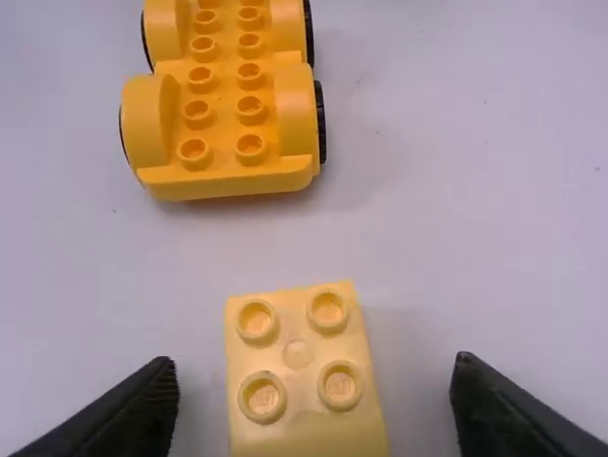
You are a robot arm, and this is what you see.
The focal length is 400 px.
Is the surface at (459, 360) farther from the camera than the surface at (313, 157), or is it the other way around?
From the camera's viewpoint, the farther of the surface at (459, 360) and the surface at (313, 157) is the surface at (313, 157).

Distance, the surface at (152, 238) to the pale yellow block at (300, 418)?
In the real scene, the surface at (152, 238) and the pale yellow block at (300, 418) are separated by 7.8 centimeters, point to point.

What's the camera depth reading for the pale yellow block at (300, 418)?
From the viewpoint of this photo, the pale yellow block at (300, 418) is 8.1 centimeters away.

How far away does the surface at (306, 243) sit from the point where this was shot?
The estimated depth of the surface at (306, 243) from the camera is 12.7 centimeters.

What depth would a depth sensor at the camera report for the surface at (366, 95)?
From the lens, the surface at (366, 95) is about 16.0 centimeters away.

